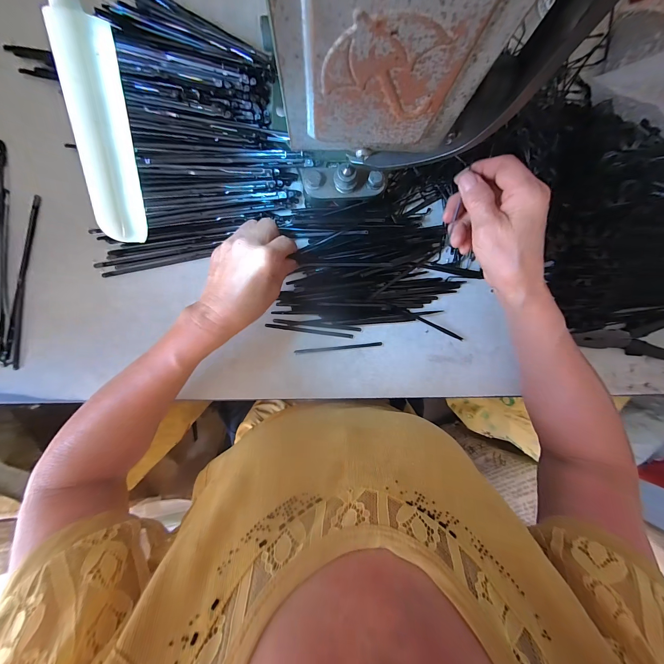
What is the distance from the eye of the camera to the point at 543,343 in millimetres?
255

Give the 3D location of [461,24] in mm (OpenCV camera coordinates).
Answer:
(44, -105, 98)

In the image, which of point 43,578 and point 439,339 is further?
point 439,339

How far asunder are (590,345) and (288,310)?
1.140 ft

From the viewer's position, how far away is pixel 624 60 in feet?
0.938

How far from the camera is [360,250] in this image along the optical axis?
0.317 m

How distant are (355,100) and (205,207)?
23.0 cm

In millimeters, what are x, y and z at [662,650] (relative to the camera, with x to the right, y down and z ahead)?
(185, 178, 161)

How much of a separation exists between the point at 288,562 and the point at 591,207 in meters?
0.413

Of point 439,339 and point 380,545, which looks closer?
point 380,545

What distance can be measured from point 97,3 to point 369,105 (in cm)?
38.1

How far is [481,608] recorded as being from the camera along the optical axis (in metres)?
0.160

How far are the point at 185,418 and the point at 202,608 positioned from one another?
340 millimetres

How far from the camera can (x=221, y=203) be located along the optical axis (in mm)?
306

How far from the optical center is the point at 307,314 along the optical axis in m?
0.323

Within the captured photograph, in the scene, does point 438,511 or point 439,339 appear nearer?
point 438,511

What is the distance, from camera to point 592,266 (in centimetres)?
31.1

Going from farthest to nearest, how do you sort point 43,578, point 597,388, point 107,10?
point 107,10
point 597,388
point 43,578

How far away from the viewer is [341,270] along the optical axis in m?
0.314

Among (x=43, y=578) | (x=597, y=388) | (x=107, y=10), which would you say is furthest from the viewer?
(x=107, y=10)

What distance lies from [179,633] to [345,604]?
0.301 ft

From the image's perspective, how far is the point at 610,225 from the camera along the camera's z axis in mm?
302

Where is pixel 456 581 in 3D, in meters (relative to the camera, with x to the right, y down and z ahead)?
(0.072, 0.145, 0.167)
